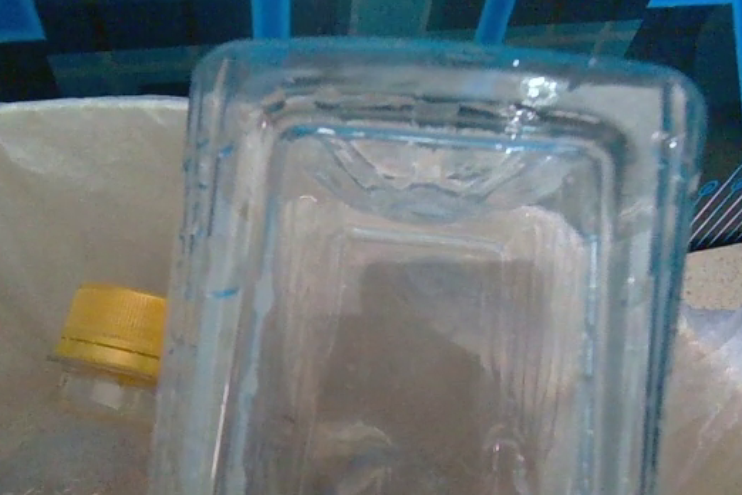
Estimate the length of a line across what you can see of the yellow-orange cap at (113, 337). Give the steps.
Actual size ≈ 1.8 cm
Endpoints: (104, 369), (128, 287)
Size in the image = √((128 − 104)² + (369 − 287)²) = 85 px
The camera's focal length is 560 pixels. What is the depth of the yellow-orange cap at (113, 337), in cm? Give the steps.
Depth = focal length × actual size ÷ size in the image = 560 × 1.8 ÷ 85 = 11.9 cm
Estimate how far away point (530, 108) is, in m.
0.062
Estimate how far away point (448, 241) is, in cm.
7.1
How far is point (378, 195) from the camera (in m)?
0.069
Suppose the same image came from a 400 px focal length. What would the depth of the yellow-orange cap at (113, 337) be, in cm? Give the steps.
Depth = focal length × actual size ÷ size in the image = 400 × 1.8 ÷ 85 = 8.5 cm
